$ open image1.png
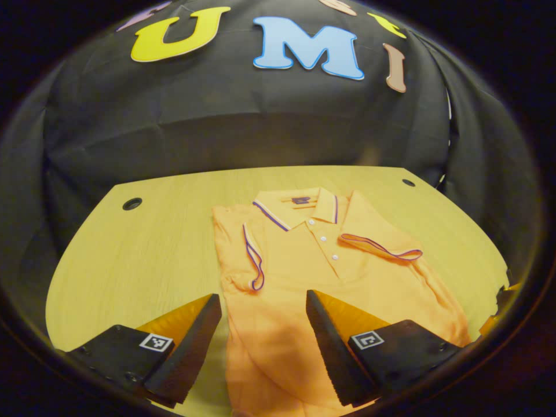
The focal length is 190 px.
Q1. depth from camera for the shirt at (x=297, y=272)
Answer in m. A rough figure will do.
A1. About 0.24 m.

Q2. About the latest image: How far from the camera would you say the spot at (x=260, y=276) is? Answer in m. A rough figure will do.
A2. It's about 0.22 m away.

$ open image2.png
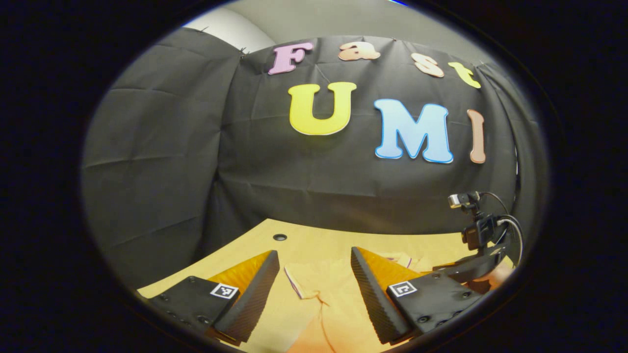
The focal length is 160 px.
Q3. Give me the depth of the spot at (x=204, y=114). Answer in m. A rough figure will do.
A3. Close to 0.76 m.

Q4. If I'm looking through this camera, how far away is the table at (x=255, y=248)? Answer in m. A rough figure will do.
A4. Around 0.48 m.

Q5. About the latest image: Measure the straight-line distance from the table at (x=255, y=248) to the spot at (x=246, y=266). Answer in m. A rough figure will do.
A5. Straight line: 0.45 m.

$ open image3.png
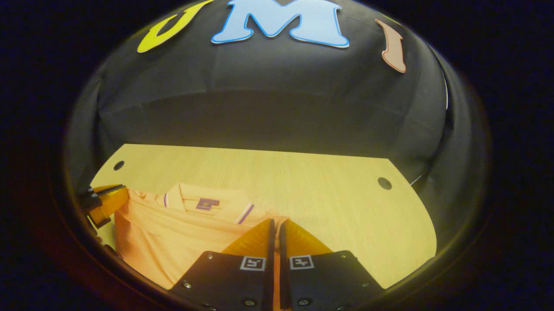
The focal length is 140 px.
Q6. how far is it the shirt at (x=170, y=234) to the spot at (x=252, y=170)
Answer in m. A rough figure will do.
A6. My estimate is 0.23 m.

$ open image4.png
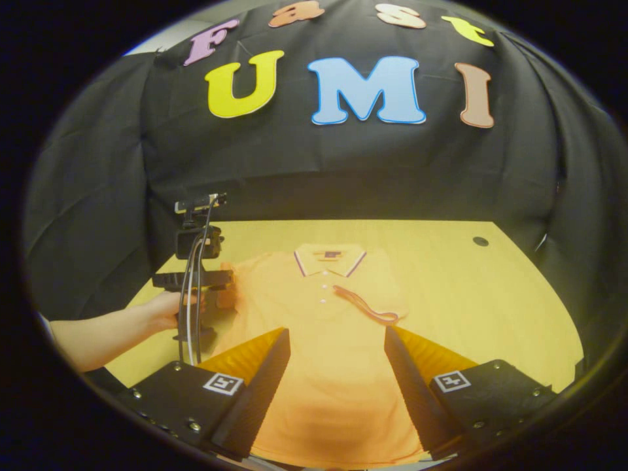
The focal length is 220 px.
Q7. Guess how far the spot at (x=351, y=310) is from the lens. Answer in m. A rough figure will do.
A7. Roughly 0.35 m from the viewpoint.

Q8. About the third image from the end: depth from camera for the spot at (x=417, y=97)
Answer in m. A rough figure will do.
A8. I'd say 0.56 m.

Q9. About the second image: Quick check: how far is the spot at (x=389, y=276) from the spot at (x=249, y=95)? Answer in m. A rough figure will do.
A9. About 1.15 m.

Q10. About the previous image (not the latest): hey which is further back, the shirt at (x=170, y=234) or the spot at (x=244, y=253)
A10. It's the shirt at (x=170, y=234).

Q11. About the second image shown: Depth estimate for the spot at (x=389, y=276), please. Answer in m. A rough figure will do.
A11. Roughly 0.08 m from the viewpoint.

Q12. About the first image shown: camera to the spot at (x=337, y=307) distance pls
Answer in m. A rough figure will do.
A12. Roughly 0.11 m from the viewpoint.

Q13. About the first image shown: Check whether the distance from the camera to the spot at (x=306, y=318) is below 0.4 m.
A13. Yes

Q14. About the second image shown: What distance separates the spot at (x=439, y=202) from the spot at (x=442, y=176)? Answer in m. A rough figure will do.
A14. Somewhere around 0.14 m.

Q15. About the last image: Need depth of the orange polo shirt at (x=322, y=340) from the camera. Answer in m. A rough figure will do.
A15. Close to 0.30 m.

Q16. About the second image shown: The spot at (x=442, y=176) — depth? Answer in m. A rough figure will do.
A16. Somewhere near 0.52 m.

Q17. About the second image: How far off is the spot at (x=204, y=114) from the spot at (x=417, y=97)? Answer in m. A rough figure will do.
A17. Somewhere around 1.26 m.

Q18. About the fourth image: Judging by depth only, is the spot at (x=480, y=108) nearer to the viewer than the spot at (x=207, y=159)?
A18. Yes

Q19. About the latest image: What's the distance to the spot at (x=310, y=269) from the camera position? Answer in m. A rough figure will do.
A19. The spot at (x=310, y=269) sits about 0.46 m away.

